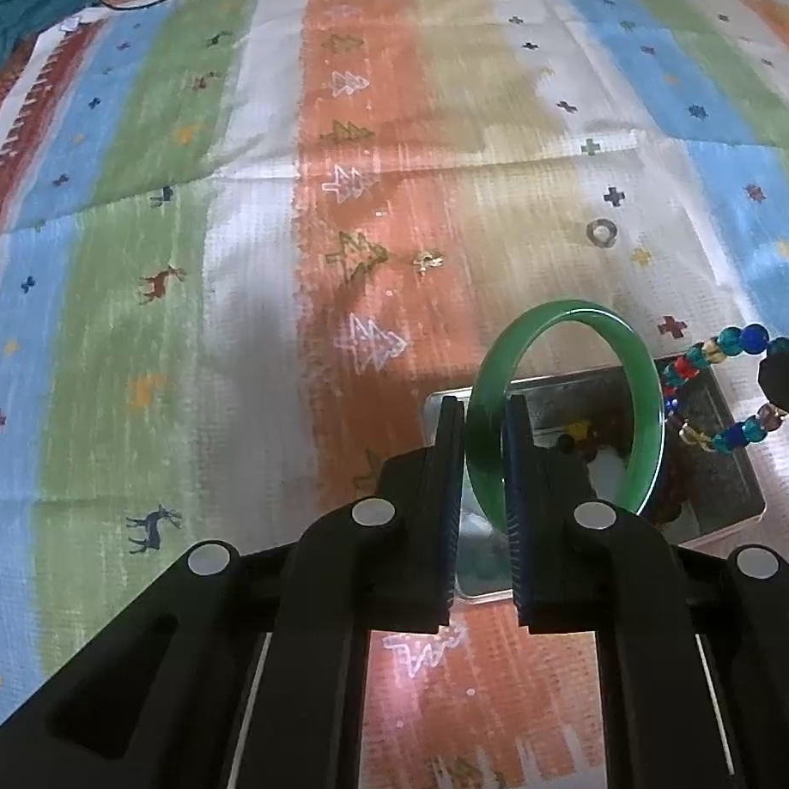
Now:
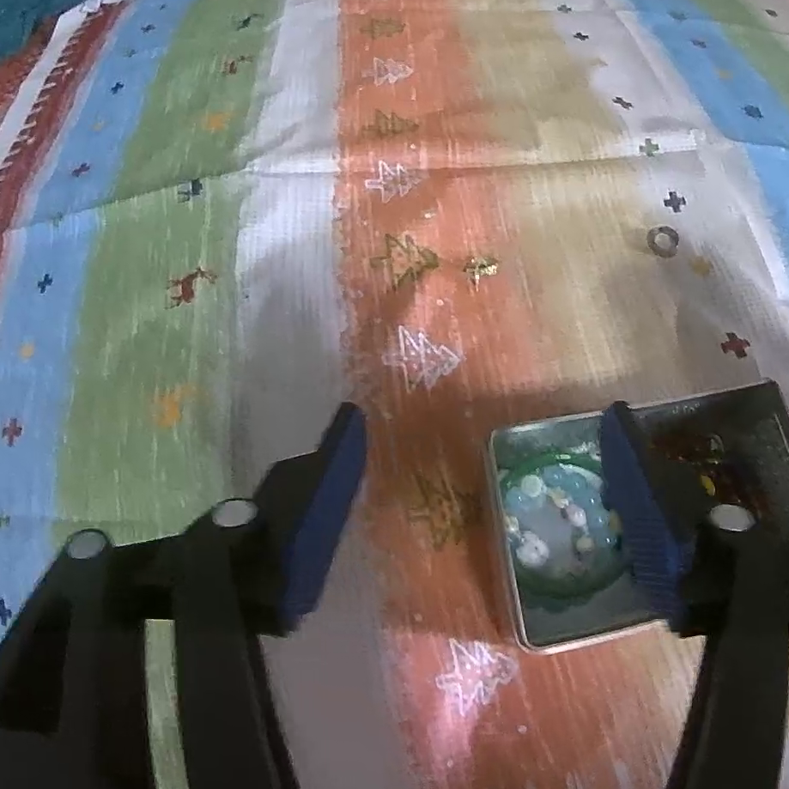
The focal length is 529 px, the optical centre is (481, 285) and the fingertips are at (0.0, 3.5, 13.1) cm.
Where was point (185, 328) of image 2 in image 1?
[156, 321]
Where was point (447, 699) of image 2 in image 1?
[395, 660]
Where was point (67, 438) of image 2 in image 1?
[48, 426]
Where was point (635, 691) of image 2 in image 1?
[580, 657]
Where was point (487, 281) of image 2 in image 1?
[433, 273]
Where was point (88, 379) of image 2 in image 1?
[67, 371]
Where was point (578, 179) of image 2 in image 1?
[520, 179]
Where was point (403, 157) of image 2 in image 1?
[357, 162]
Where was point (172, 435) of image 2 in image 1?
[143, 419]
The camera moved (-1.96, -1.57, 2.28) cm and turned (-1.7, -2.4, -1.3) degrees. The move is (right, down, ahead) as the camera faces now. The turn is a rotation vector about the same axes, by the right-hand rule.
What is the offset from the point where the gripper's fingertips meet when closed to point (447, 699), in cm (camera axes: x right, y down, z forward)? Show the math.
Match in image 1: (395, 660)
Lens distortion: too large to triangulate
Depth by eye ≈ 17.9 cm
Right of the camera ≈ -1.5 cm
Down from the camera ≈ 18.1 cm
From the fingertips = (right, down, depth) - fingertips = (-1.5, 18.1, 17.9) - (0.0, 3.5, 13.1) = (-1.5, 14.6, 4.8) cm
Would closing now pinch that exact spot? no
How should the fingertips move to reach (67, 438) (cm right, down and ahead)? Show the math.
Match in image 1: (48, 426)
Lens distortion: too large to triangulate
Depth by eye ≈ 22.7 cm
Right of the camera ≈ -24.0 cm
Down from the camera ≈ 8.9 cm
From the fingertips = (right, down, depth) - fingertips = (-24.0, 8.9, 22.7) - (0.0, 3.5, 13.1) = (-24.0, 5.4, 9.6) cm
Would closing now pinch that exact spot? no
